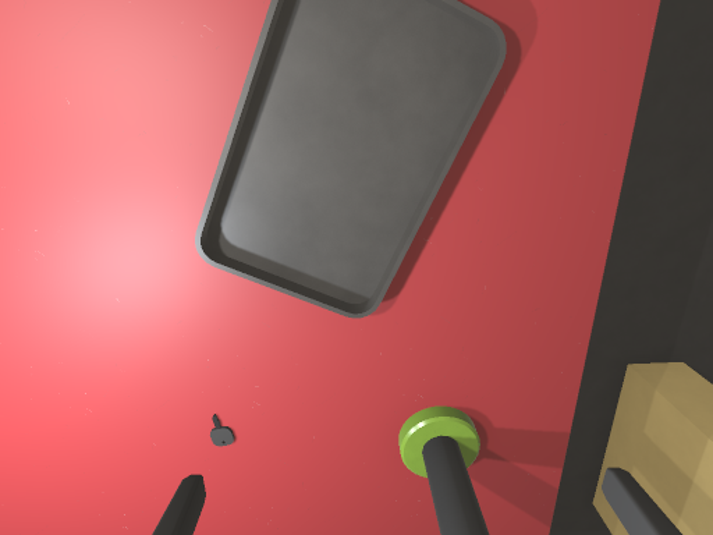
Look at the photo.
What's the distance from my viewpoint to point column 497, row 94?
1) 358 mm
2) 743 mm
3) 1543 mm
1
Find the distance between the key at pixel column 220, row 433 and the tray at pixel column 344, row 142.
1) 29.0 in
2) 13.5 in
2
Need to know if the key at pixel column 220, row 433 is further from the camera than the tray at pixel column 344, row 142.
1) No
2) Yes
2
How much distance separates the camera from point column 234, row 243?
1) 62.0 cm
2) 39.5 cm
2
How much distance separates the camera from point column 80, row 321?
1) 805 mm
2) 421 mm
2
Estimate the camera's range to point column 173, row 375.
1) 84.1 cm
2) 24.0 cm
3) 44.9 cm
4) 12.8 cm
3
